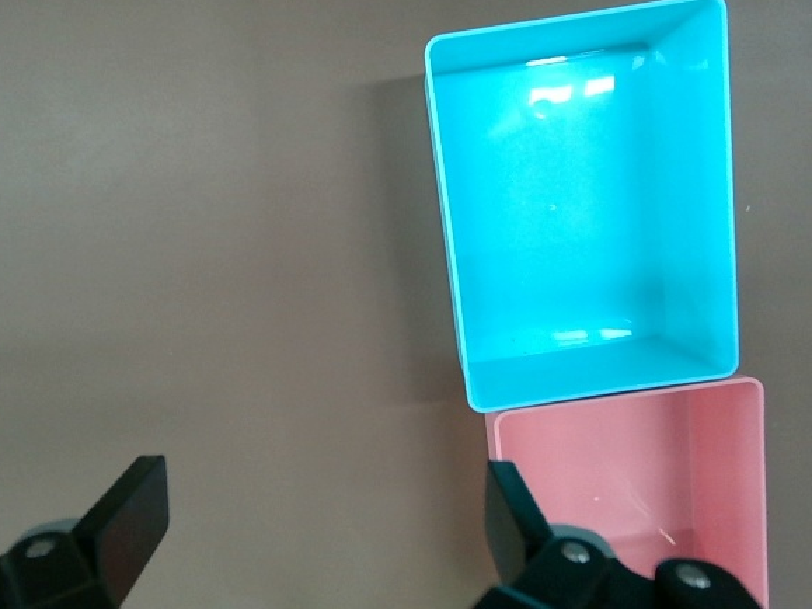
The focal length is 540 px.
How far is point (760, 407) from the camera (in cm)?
48.3
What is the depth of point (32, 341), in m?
0.576
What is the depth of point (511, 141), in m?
0.540
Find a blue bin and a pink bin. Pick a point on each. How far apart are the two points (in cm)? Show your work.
Blue bin: at (582, 125), depth ~ 53.7 cm
Pink bin: at (658, 469), depth ~ 59.4 cm
Gap in the image plane ~ 37.9 cm
Depth gap = 59.4 - 53.7 = 5.7 cm
Straight-line distance = sqrt(gap in the image plane**2 + depth gap**2) = sqrt(37.9**2 + 5.7**2) = 38.3 cm
